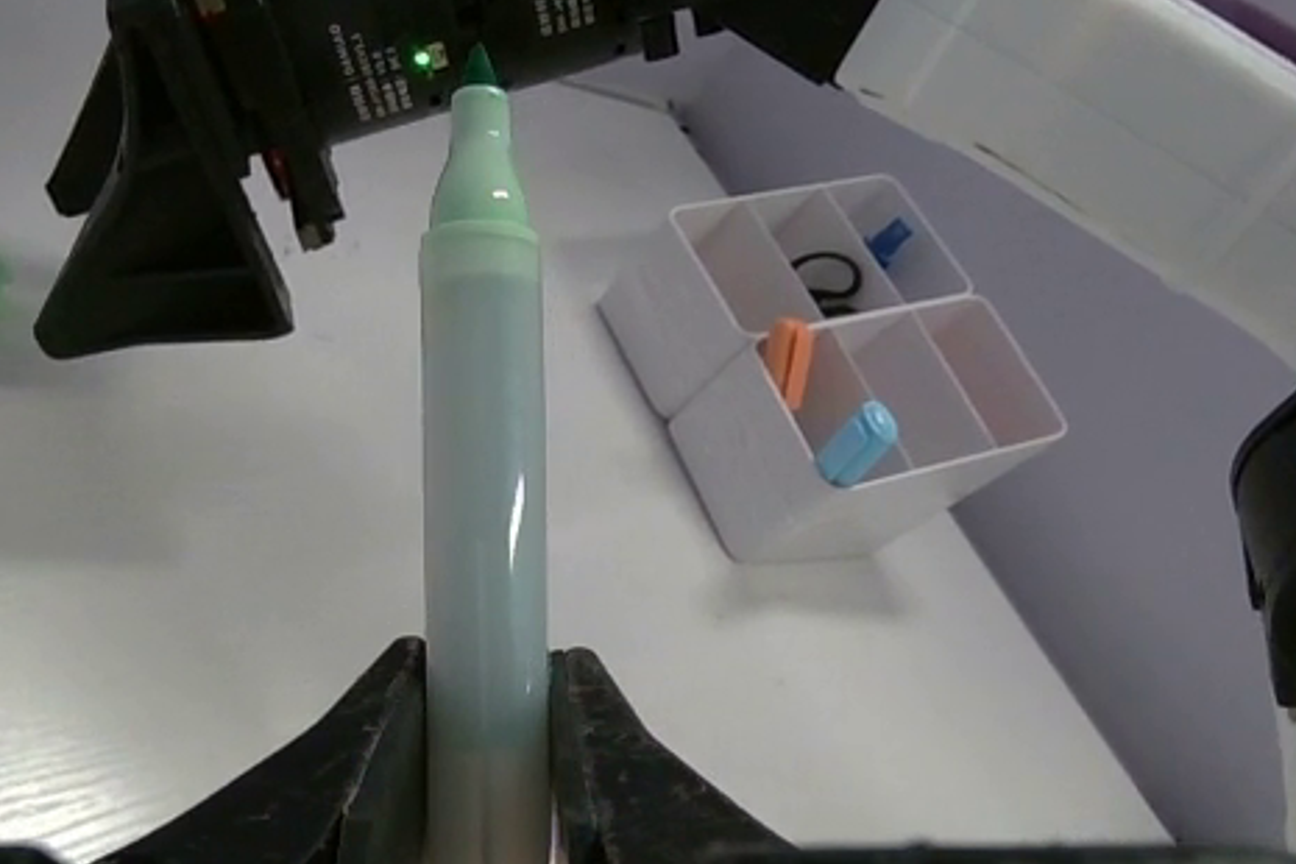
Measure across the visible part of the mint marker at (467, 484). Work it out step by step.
Real size ≈ 1.4 cm
Edge pixels: (425, 485), (545, 484)
Size in pixels = √((545 − 425)² + (485 − 484)²) = 120 px
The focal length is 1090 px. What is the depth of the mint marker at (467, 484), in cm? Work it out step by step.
Distance = focal length × real size / size in pixels = 1090 × 1.4 / 120 = 12.7 cm
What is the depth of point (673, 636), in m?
0.50
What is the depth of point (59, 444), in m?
0.36
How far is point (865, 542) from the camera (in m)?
0.62
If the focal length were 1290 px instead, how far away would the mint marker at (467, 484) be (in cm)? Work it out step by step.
Distance = focal length × real size / size in pixels = 1290 × 1.4 / 120 = 15.0 cm
